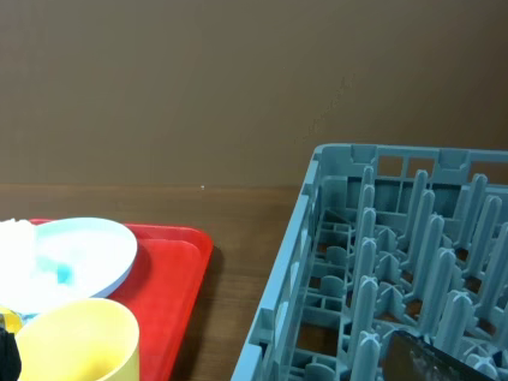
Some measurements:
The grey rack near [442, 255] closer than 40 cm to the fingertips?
yes
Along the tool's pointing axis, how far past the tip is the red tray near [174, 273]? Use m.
around 0.286 m
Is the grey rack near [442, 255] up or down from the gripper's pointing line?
down
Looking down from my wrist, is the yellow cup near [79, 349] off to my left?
yes
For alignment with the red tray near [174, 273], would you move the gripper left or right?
left
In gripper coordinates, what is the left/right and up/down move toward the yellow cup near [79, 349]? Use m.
0.084 m to the left; 0.135 m down
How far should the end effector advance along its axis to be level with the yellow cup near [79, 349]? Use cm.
around 13.5 cm
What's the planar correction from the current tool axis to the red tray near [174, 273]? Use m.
0.027 m to the left; 0.173 m down
